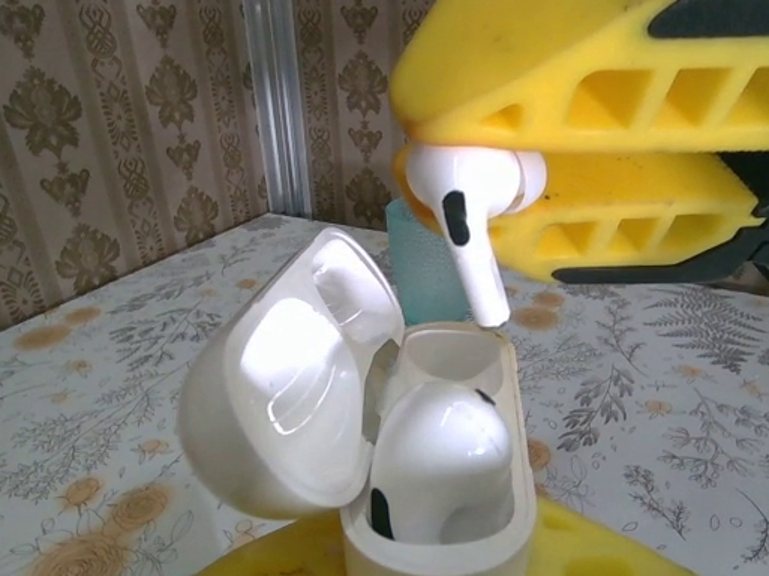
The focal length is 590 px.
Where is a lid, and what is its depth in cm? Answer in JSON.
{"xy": [273, 435], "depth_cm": 5.4}
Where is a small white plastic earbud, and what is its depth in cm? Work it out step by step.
Pixel: (441, 476)
Endpoints: (372, 462), (510, 462)
Apparent size = 510 − 372 = 138 px
Real size ≈ 1.5 cm
Depth = focal length × real size ÷ apparent size = 590 × 1.5 ÷ 138 = 6.4 cm
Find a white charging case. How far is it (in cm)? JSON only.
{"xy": [287, 393], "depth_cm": 6.1}
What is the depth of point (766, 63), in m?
0.074
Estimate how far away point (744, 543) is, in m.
0.293
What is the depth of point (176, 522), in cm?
30.5
